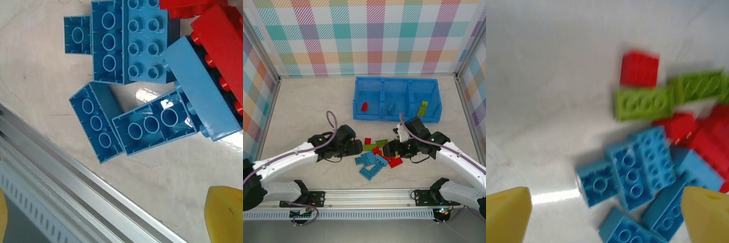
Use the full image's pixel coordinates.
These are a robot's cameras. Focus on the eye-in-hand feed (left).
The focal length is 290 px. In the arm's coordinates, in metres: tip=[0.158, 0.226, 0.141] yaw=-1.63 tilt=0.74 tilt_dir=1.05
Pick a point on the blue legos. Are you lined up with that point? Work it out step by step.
Blue legos: at (137, 38)
Going straight down, the gripper lands at: (216, 129)
Offset right in the picture ≈ -0.062 m
Offset up in the picture ≈ 0.054 m
Picture right, in the arm's axes = (cos(yaw), sin(yaw)) = (cos(-1.63), sin(-1.63)) = (-0.059, -0.998)
Picture up, in the arm's axes = (-sin(yaw), cos(yaw)) = (0.998, -0.059)
Move = offset right * picture right + offset up * picture up = -0.062 * (-0.059, -0.998) + 0.054 * (0.998, -0.059) = (0.058, 0.059) m
Target = tip + move = (0.158, 0.226) + (0.058, 0.059) = (0.216, 0.285) m
Distance to move = sqrt(0.058^2 + 0.059^2) = 0.083 m
Lined up (within 0.02 m)? 0.083 >= 0.02, so no
